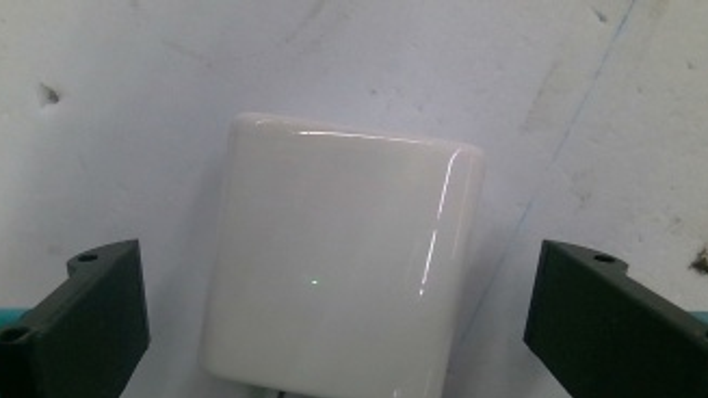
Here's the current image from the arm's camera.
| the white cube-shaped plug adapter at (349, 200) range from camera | 8.2 centimetres. |
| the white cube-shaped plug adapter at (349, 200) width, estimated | 4.3 centimetres. |
